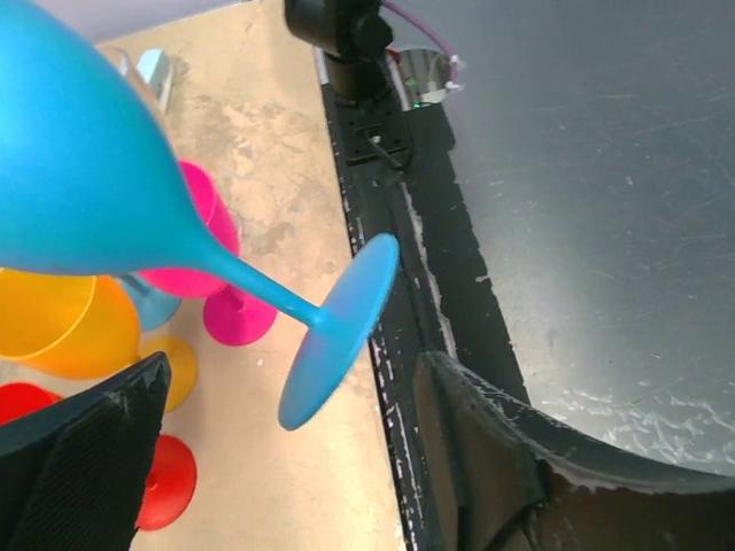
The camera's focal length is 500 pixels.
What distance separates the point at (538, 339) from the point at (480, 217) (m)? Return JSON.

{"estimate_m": 0.123}

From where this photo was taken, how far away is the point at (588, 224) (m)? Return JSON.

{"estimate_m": 0.446}

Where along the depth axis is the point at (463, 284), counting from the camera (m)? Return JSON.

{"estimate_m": 0.435}

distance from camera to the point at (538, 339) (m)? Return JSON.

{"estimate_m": 0.406}

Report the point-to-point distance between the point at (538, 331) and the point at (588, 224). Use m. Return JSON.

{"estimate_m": 0.111}

